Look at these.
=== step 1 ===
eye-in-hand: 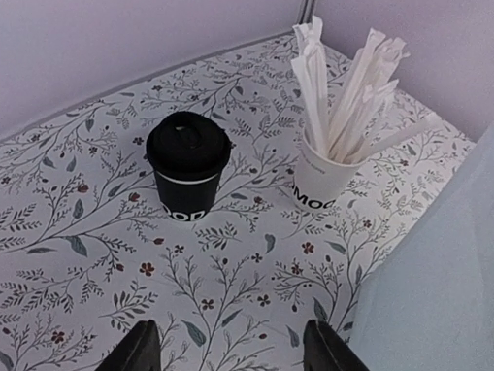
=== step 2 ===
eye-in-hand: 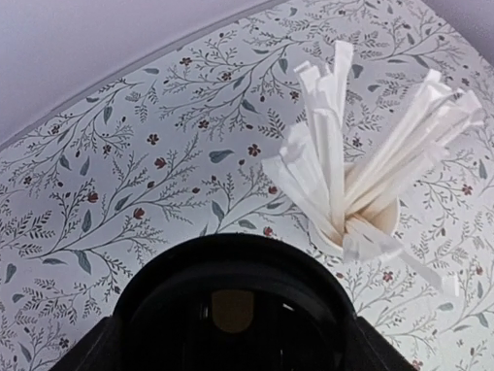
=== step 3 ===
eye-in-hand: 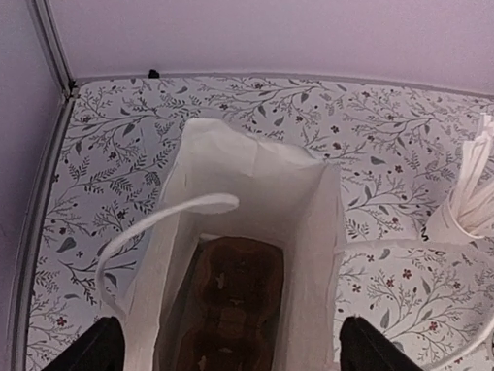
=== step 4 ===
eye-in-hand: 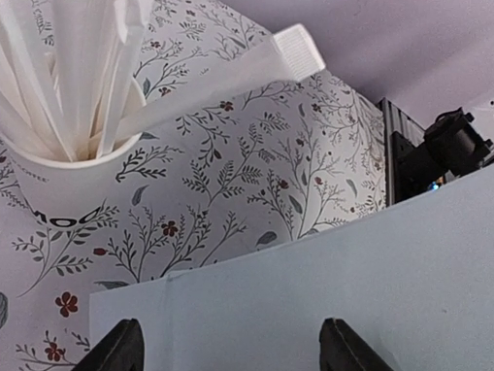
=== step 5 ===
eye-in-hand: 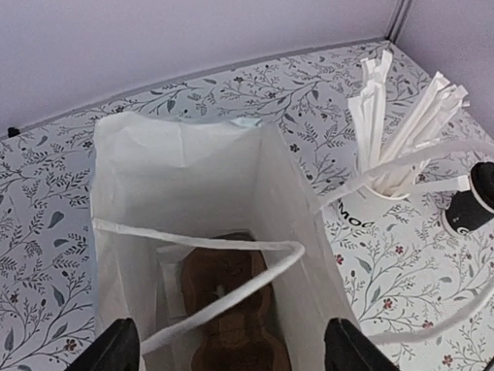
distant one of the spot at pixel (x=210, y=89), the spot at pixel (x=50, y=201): The spot at pixel (x=210, y=89).
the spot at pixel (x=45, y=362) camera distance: 315 mm.
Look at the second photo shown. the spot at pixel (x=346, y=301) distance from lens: 97 mm.
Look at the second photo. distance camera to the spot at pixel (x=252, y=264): 99 mm.
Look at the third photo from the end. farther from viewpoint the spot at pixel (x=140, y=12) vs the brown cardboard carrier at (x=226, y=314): The spot at pixel (x=140, y=12).
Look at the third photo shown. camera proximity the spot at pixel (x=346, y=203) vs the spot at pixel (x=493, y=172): The spot at pixel (x=346, y=203).
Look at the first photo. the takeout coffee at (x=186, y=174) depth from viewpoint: 315 mm.
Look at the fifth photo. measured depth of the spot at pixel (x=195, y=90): 599 mm.
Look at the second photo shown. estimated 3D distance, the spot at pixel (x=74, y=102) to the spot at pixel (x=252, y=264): 500 mm.
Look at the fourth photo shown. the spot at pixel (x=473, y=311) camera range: 80 mm.
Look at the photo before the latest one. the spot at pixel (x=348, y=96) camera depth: 560 mm.
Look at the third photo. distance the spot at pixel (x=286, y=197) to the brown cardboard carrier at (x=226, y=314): 184 mm.
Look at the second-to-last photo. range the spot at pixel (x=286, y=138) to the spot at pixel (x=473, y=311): 341 mm.
